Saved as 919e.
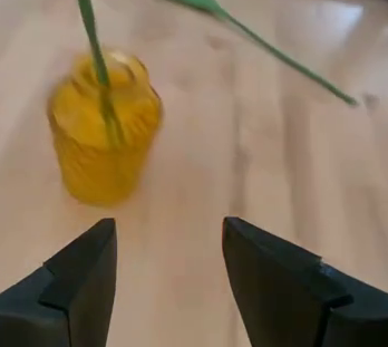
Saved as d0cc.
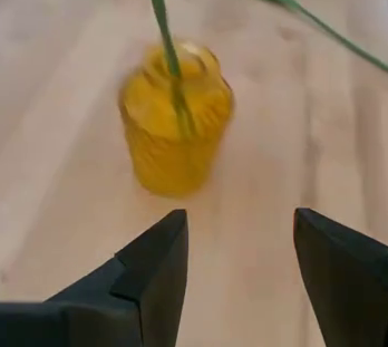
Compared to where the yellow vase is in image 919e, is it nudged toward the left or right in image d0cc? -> right
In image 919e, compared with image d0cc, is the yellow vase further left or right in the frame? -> left
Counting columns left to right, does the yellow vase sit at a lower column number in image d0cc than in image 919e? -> no
